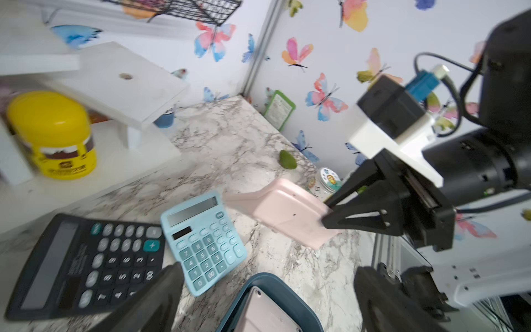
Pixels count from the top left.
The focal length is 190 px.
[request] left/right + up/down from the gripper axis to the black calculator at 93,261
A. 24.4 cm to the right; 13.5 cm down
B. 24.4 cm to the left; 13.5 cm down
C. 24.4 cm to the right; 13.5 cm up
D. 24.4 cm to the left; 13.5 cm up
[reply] B
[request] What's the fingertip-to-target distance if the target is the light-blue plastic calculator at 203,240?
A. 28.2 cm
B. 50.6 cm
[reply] A
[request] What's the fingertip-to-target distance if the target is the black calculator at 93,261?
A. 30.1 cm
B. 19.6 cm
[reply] A
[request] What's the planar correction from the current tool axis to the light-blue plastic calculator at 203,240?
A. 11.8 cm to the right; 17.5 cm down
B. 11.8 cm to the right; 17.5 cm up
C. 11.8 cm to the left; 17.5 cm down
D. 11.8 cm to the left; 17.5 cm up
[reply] C
